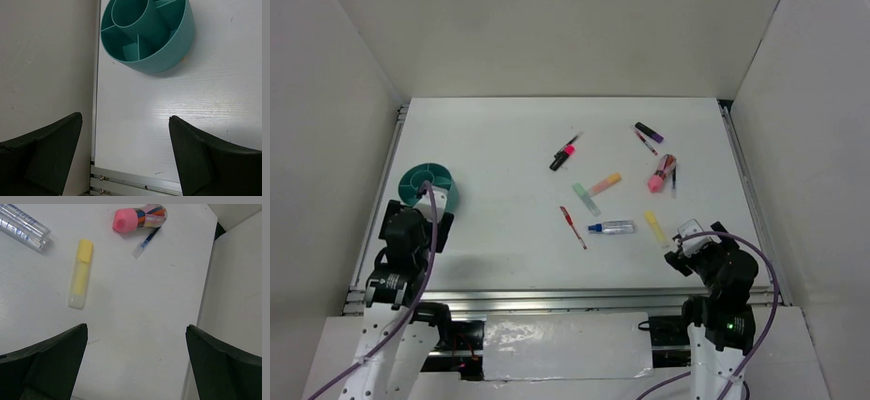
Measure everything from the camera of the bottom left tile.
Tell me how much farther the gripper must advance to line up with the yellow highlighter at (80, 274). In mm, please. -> 128 mm
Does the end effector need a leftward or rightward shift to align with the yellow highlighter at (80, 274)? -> left
